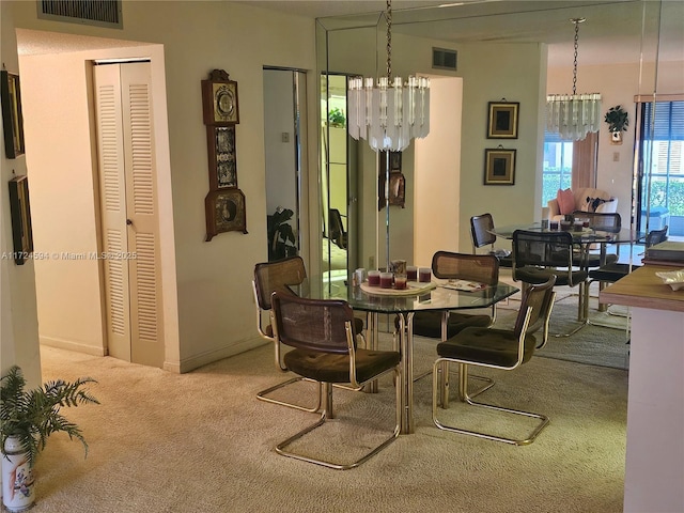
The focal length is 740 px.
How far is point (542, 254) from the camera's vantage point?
490 centimetres

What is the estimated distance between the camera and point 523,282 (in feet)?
16.0

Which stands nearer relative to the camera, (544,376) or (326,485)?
(326,485)

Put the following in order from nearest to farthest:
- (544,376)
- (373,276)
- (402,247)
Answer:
1. (373,276)
2. (544,376)
3. (402,247)

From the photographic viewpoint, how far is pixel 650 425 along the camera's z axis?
2635 mm

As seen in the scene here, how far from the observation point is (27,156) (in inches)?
207

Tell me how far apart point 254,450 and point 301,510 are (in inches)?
25.6

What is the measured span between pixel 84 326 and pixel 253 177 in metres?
1.60

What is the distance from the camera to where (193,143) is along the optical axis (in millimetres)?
4754

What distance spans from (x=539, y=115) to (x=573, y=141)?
29 centimetres

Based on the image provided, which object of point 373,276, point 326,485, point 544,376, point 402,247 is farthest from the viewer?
point 402,247

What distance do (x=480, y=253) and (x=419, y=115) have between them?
1666 millimetres

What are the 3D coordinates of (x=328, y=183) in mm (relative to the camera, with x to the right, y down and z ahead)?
(-105, -575, 5844)

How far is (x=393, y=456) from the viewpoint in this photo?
3555mm

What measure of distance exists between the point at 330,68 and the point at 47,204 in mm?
2317

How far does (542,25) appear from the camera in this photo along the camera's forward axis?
482cm

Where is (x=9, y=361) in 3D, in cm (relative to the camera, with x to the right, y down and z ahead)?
(-143, 45, 320)

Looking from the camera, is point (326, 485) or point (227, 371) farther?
point (227, 371)

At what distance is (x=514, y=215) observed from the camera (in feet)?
16.8

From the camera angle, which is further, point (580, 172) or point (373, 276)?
point (580, 172)

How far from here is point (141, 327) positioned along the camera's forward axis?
5000 millimetres

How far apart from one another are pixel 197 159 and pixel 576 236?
8.16 ft

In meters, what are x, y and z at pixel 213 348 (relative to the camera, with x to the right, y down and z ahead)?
(-0.87, 0.63, 5.05)
